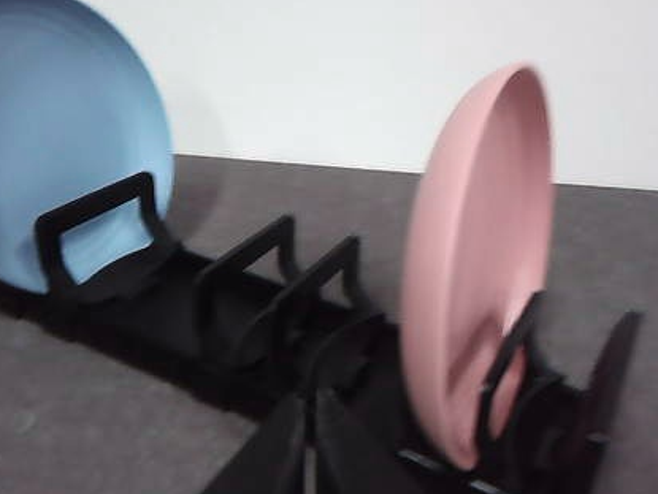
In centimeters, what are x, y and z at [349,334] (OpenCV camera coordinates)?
(1.3, 5.4, 44.2)

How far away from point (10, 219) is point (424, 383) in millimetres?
299

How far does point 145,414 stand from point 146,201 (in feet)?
0.564

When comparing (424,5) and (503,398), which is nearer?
(503,398)

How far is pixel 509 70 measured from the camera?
323mm

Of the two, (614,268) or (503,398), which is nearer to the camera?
(503,398)

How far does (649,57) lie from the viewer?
0.700 metres

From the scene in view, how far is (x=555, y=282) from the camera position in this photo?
57.5 centimetres

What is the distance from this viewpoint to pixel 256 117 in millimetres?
737

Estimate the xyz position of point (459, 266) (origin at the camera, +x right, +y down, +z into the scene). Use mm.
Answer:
(67, 10, 369)

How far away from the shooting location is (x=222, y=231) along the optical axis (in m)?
0.598

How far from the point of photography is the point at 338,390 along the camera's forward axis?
40.8 cm

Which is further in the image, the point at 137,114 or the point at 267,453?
the point at 137,114

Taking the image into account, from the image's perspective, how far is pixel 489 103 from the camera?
30.3 cm

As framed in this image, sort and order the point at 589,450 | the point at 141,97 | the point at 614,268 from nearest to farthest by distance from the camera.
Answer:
1. the point at 589,450
2. the point at 141,97
3. the point at 614,268

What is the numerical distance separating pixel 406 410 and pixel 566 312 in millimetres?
199

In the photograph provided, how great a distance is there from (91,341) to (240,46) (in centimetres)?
37.1

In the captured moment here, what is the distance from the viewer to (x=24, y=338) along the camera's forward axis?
448 mm

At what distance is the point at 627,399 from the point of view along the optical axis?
0.451 metres

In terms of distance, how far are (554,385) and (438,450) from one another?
0.120 m

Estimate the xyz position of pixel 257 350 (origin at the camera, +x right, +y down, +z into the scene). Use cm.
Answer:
(-4.3, 6.3, 43.0)

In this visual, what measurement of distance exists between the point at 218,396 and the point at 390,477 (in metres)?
0.323

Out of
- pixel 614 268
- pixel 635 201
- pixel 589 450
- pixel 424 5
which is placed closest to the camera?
pixel 589 450
